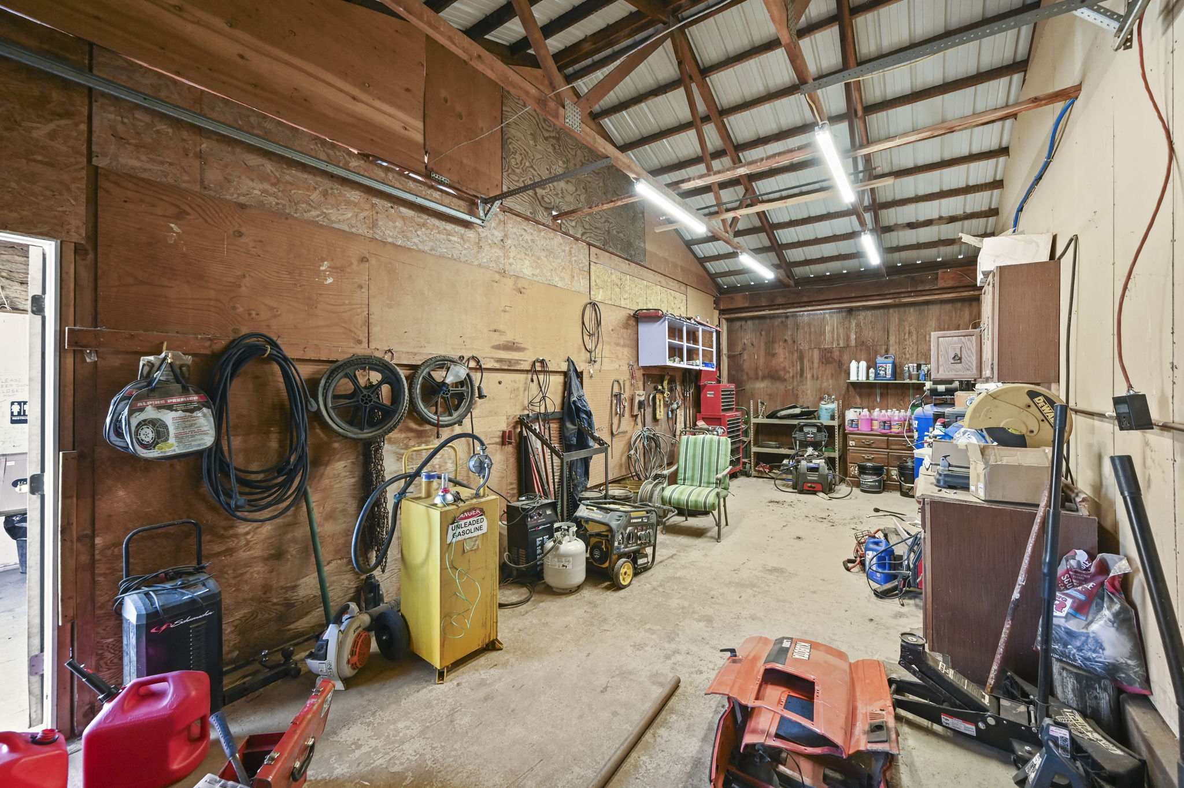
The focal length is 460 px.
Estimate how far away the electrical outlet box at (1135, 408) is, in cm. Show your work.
Edge pixels: (1113, 410), (1149, 410)
True span ≈ 11.6 cm
Apparent span = 1149 - 1113 = 36 px
Distance = focal length * true span / apparent span = 460 * 11.6 / 36 = 148.2 cm
